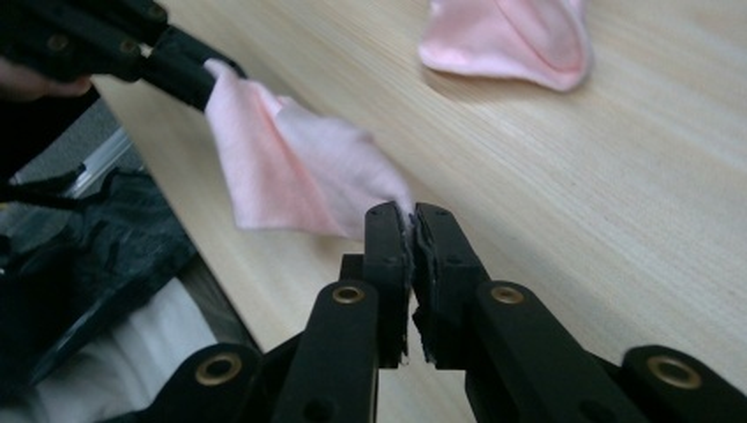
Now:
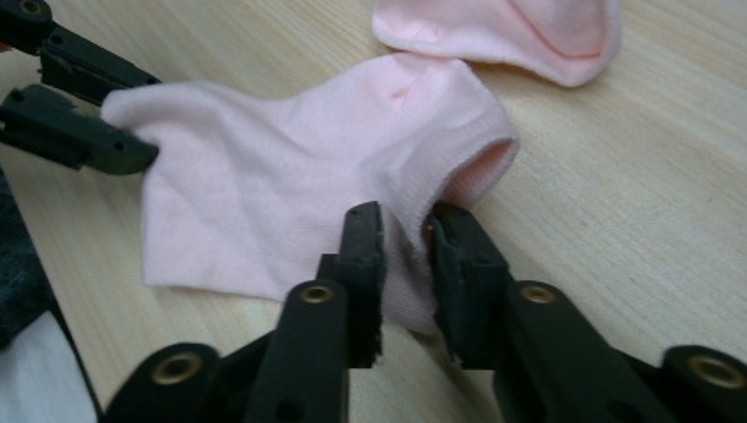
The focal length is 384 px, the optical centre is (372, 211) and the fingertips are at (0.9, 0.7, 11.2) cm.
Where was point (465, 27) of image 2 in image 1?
[486, 52]
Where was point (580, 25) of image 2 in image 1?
[565, 49]
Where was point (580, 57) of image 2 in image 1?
[567, 70]
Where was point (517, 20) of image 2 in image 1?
[522, 45]
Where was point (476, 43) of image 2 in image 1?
[494, 64]
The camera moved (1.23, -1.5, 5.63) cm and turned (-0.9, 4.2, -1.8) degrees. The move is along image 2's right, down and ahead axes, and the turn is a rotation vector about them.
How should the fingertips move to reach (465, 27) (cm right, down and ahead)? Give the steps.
Match in image 1: (486, 52)
Lens distortion: small
Corrected for the turn = (486, 52) rotated by (0.9, -4.2, 1.8) degrees = (462, 51)
Disparity in y = 51 - 27 = 24 px
Pixels from centre = 51 - 211 = -160 px
Depth = (focal length × move down - pixels from centre × move ahead) / disparity = (384 × (-1.5) - (-160) × 5.63) / 24 = (-576 - (-900.8)) / 24 = 324.8 / 24 = 13.5 cm
Right of the camera = (x - centre x) × depth / focal length = (465 - 372) × 13.5 / 384 = 3.3 cm
Down from the camera = (y - centre y) × depth / focal length = (27 - 211) × 13.5 / 384 = -6.5 cm
Offset = (right, down, depth) - fingertips = (3.3, -6.5, 13.5) - (0.9, 0.7, 11.2) = (2.4, -7.2, 2.3) cm
Between the fingers? no
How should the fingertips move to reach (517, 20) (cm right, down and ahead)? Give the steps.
Match in image 1: (522, 45)
Lens distortion: small
Corrected for the turn = (522, 45) rotated by (0.9, -4.2, 1.8) degrees = (496, 46)
Disparity in y = 46 - 20 = 26 px
Pixels from centre = 46 - 211 = -165 px
Depth = (focal length × move down - pixels from centre × move ahead) / disparity = (384 × (-1.5) - (-165) × 5.63) / 26 = (-576 - (-928.95)) / 26 = 352.95 / 26 = 13.6 cm
Right of the camera = (x - centre x) × depth / focal length = (517 - 372) × 13.6 / 384 = 5.1 cm
Down from the camera = (y - centre y) × depth / focal length = (20 - 211) × 13.6 / 384 = -6.8 cm
Offset = (right, down, depth) - fingertips = (5.1, -6.8, 13.6) - (0.9, 0.7, 11.2) = (4.2, -7.5, 2.4) cm
Between the fingers? no
